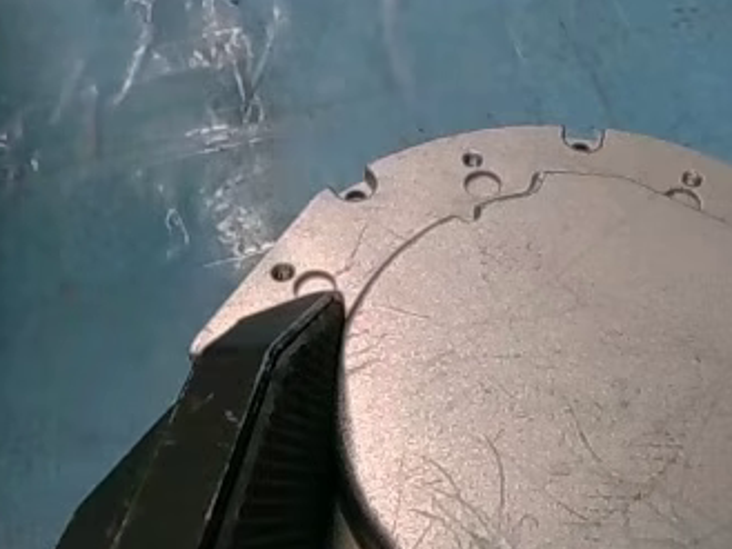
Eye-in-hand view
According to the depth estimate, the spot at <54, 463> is fifteen centimetres from the camera.
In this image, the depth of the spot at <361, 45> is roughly twenty centimetres.
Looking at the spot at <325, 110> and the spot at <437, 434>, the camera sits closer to the spot at <437, 434>.
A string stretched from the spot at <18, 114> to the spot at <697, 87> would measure fifteen centimetres.
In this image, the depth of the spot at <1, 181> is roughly nineteen centimetres.
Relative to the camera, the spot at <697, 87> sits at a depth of nineteen centimetres.
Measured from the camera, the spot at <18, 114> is twenty centimetres away.
